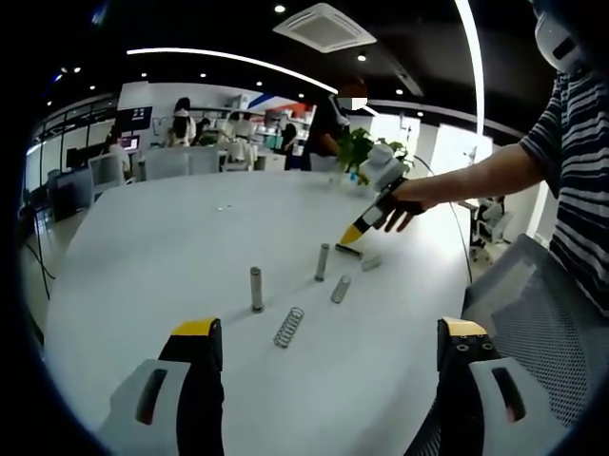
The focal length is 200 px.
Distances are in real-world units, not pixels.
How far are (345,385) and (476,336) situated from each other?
0.13 meters

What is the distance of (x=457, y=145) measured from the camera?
10.085 ft

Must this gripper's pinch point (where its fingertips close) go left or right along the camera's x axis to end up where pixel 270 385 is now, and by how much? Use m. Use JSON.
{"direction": "left", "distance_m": 0.047}

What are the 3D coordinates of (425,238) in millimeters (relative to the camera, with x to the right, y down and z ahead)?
(324, 15, 559)

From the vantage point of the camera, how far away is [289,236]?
423 mm

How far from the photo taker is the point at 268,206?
0.59m

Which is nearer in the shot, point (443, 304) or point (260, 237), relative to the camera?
point (443, 304)

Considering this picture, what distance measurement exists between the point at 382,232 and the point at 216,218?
43.7cm

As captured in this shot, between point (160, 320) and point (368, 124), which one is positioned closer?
point (160, 320)

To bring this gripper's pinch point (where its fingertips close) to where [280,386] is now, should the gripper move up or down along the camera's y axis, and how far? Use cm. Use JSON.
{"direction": "down", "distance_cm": 7.6}

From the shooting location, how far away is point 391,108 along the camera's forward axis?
385.2 cm

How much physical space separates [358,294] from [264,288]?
0.14 metres

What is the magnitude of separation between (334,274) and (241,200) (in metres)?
0.43

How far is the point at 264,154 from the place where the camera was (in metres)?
2.92

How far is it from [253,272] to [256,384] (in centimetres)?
11.4

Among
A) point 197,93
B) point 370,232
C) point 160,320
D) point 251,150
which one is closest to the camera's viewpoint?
point 160,320

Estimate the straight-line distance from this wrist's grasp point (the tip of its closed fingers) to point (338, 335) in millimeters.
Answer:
107

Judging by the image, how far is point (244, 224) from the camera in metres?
0.44

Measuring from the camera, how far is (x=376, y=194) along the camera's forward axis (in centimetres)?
92.7

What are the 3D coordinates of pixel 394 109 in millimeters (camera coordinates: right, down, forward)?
(1723, -2904, 3810)

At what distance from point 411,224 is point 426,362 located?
0.57m

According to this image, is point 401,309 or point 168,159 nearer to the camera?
point 401,309

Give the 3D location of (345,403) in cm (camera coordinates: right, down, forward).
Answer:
(2.2, 14.9, 12.9)

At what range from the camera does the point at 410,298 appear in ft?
0.93

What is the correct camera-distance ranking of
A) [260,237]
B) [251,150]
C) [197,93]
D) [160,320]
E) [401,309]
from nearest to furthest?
1. [160,320]
2. [401,309]
3. [260,237]
4. [251,150]
5. [197,93]

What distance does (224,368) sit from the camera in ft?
0.46

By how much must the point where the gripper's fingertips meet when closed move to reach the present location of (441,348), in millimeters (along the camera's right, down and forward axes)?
(60, 2, -36)
